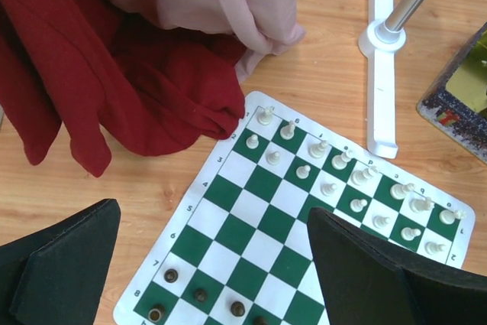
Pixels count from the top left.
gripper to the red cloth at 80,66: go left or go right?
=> Left
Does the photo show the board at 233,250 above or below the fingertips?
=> Below
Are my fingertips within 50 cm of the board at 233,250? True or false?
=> True
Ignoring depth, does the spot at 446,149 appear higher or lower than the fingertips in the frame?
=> Higher
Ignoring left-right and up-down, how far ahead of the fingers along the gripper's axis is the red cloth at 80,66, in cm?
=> Approximately 10.3 cm
